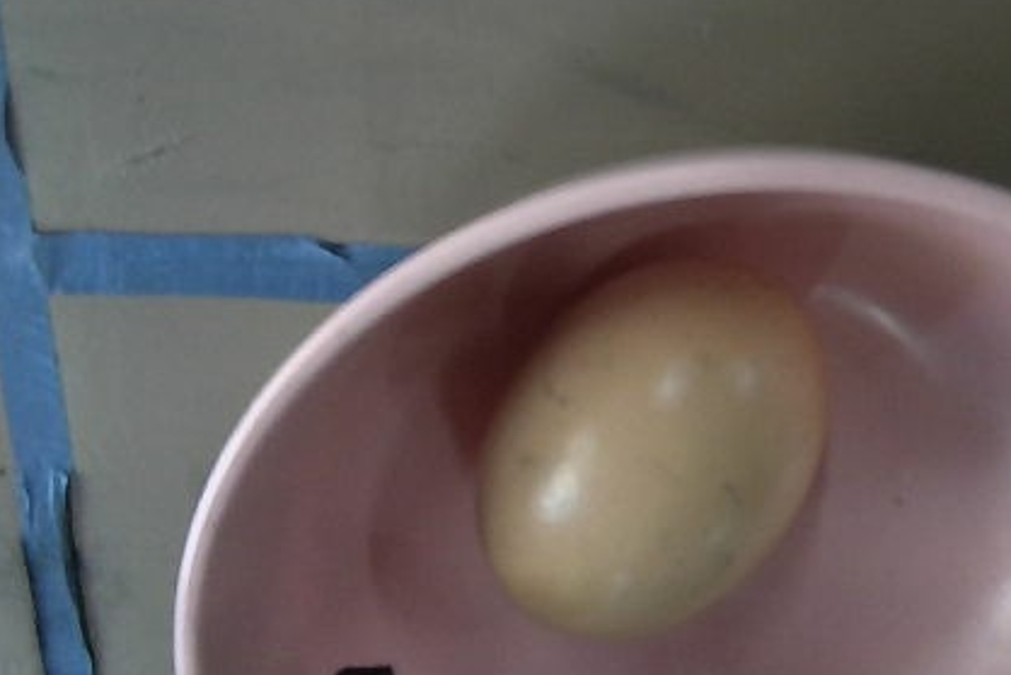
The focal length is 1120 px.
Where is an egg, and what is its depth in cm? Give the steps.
Location: (654, 441)
Opposite edges: (550, 622), (758, 276)
Size in pixels = sqrt((758 - 550)^2 + (622 - 276)^2) = 404 px
Real size: about 5.6 cm
Depth = focal length * real size / size in pixels = 1120 * 5.6 / 404 = 15.5 cm
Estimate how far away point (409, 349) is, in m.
0.147
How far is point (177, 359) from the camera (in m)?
0.178
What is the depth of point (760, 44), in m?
0.156
